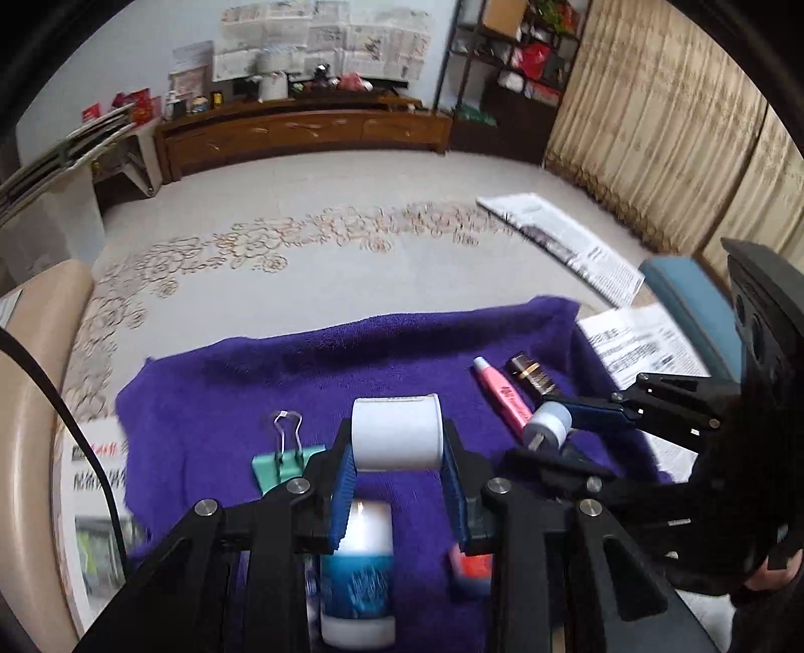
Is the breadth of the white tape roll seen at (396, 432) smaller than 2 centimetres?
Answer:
No
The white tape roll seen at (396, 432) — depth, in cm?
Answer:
Roughly 10.3 centimetres
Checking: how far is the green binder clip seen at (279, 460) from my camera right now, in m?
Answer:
Roughly 0.146 metres
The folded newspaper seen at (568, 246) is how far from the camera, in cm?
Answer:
Roughly 38.8 centimetres
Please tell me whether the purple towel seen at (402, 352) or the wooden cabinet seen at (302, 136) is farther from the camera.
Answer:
The wooden cabinet
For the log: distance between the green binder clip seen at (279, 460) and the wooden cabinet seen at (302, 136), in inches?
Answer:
Roughly 72.9 inches
